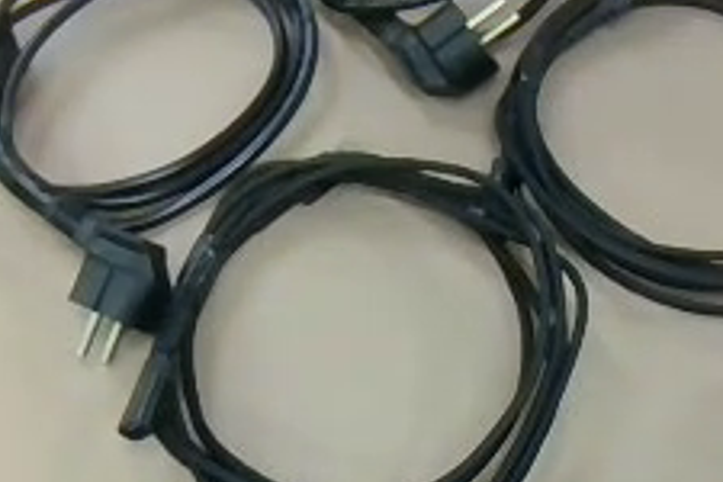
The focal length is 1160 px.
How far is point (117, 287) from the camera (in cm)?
43.5
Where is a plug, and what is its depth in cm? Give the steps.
Location: (126, 277)
Opposite edges: (72, 292), (168, 298)
Size in the image = √((168 − 72)² + (298 − 292)²) = 96 px
Physical size ≈ 3.8 cm
Depth = focal length × physical size / size in the image = 1160 × 3.8 / 96 = 45.9 cm
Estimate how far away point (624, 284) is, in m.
0.45
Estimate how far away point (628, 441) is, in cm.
42.4
